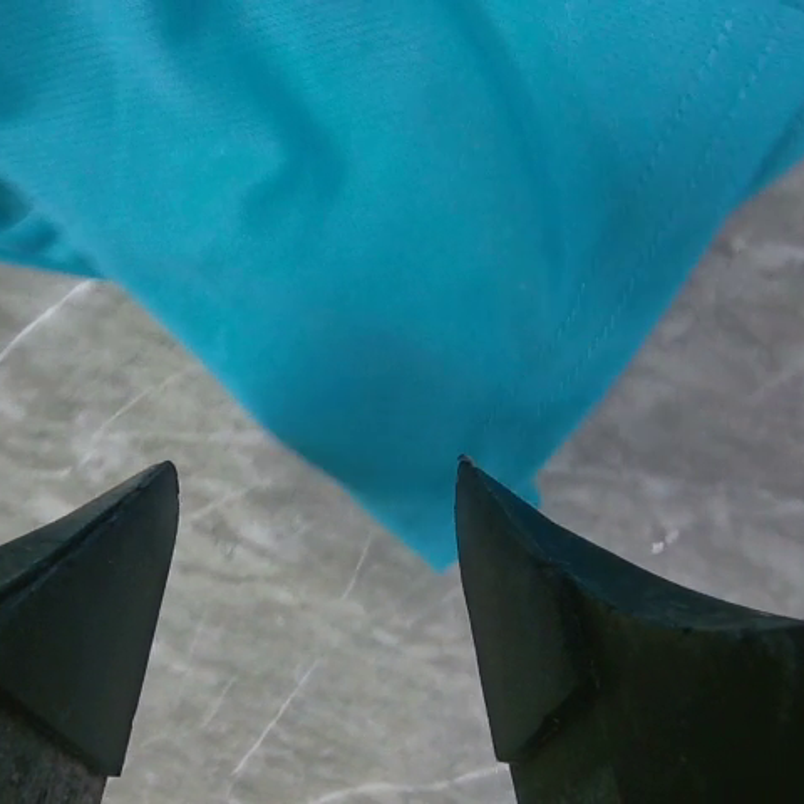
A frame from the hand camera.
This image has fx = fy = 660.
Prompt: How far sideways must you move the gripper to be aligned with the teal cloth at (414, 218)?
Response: Right 22 mm.

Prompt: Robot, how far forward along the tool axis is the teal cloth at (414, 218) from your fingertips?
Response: Roughly 42 mm.

